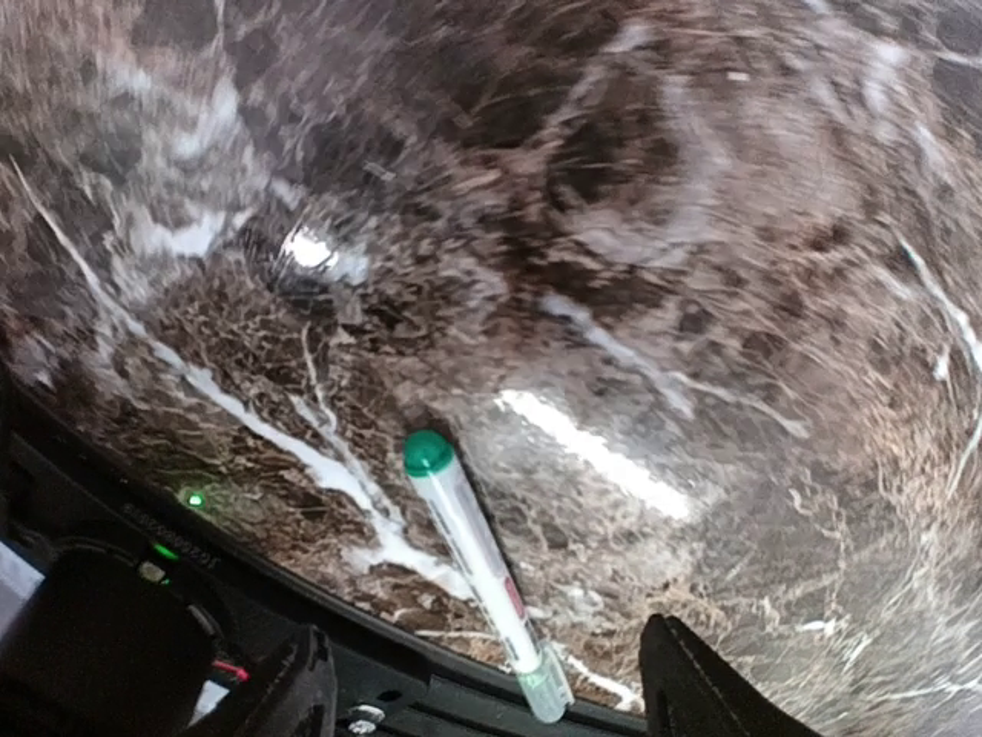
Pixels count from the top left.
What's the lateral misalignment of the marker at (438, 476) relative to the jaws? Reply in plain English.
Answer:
Roughly 0.011 meters to the left.
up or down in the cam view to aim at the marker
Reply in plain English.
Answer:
Shift up.
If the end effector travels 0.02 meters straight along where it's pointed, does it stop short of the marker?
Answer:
yes
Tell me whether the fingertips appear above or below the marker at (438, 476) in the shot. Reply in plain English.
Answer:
The fingertips appear below the marker at (438, 476) in the shot.
